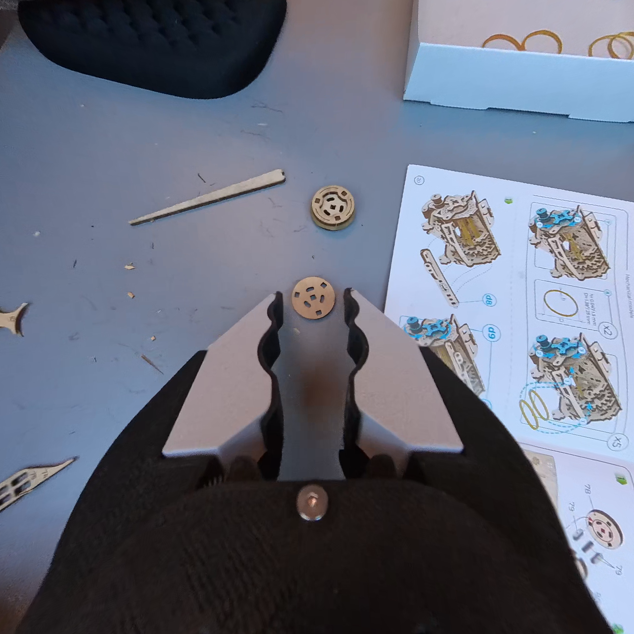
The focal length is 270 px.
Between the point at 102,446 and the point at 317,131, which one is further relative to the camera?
the point at 317,131

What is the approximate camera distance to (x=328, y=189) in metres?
0.165

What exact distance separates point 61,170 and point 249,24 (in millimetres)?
161

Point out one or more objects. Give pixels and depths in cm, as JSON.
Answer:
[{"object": "thicker wooden wheel", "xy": [332, 207], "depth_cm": 16.9}, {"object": "booklet", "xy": [514, 308], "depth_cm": 15.3}, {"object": "tapered wooden stick", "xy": [207, 197], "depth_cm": 17.2}]

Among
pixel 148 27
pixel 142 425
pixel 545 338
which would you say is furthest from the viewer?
pixel 148 27

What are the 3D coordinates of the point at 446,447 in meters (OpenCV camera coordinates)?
(0.031, 0.031, 0.063)

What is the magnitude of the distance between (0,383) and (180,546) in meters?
0.197

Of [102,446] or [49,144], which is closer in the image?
[102,446]

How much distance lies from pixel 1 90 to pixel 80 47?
0.242ft

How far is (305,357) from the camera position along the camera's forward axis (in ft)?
0.508

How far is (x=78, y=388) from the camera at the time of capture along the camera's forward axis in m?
0.154

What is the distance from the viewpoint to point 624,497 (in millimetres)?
132

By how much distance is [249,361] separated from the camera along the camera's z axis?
8.9cm

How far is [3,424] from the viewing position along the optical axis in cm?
15.2

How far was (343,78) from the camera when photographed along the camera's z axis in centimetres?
18.9

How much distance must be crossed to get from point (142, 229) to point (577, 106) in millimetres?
291

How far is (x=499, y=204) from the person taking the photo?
0.168 m

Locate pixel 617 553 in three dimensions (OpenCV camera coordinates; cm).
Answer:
(14.4, 11.3, 12.7)
